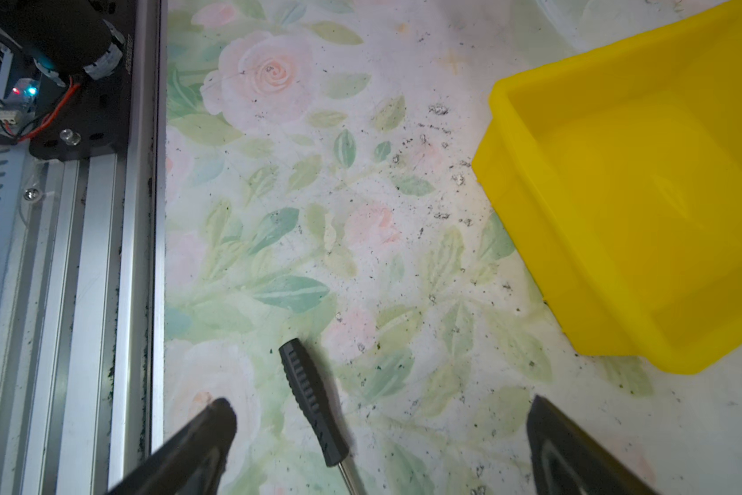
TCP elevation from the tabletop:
11.3 cm.
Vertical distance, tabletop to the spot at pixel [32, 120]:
1.9 cm.
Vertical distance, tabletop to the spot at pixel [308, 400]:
1.6 cm.
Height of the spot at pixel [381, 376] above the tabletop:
0.0 cm.
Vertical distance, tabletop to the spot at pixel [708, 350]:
7.6 cm.
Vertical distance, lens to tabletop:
21.9 cm.
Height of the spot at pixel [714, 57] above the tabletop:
4.2 cm.
